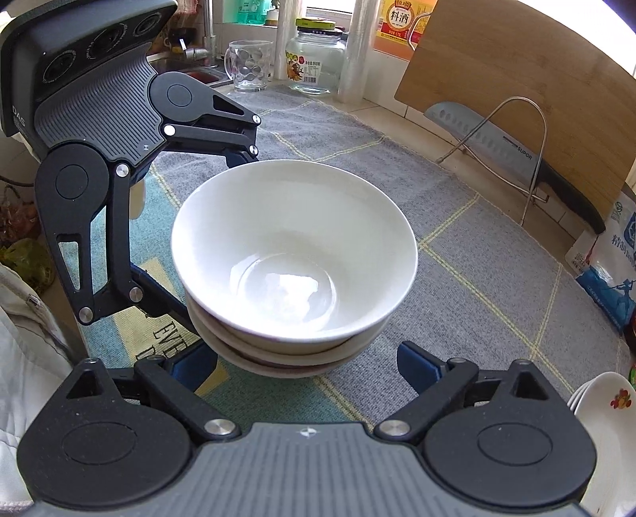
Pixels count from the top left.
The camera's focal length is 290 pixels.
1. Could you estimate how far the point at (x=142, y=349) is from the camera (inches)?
Somewhere near 6.7 in.
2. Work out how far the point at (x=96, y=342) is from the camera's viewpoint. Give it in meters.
Depth: 0.167 m.
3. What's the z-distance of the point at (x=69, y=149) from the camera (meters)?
The camera is 0.098 m from the point at (x=69, y=149).
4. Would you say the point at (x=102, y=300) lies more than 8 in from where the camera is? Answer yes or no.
no
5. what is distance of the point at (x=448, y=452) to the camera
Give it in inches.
About 1.7 in from the camera.
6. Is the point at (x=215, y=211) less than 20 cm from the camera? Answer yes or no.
yes
